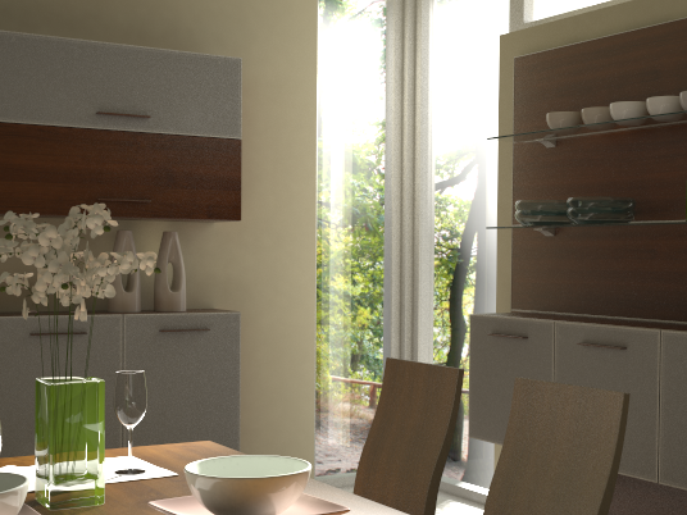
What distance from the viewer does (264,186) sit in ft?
19.7

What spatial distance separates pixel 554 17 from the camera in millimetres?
5397

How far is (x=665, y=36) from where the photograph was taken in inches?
179

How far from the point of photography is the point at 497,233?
18.4ft

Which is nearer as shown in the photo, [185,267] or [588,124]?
[588,124]

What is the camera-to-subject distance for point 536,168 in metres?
5.28

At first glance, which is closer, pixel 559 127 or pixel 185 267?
pixel 559 127

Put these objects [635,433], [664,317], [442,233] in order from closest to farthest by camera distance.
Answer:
[635,433] → [664,317] → [442,233]

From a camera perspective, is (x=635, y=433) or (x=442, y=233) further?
(x=442, y=233)

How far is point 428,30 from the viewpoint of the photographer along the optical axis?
641cm

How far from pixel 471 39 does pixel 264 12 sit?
1.09 m

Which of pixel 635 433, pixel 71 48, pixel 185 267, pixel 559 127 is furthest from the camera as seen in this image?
pixel 185 267

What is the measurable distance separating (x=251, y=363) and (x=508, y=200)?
1.59 meters

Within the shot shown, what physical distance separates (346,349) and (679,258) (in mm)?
2392

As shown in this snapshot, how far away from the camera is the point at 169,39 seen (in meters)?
5.77

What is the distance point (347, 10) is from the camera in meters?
6.37

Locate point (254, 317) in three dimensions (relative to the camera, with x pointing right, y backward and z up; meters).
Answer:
(-0.46, -5.99, -0.31)

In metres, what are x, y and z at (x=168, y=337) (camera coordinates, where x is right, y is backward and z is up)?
(-0.81, -5.41, -0.38)

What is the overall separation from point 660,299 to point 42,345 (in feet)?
8.80

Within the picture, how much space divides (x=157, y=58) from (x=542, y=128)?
181cm

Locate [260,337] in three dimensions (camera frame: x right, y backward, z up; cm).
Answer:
(-43, -601, -42)

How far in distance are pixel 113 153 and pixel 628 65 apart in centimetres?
233

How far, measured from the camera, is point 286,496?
205 centimetres
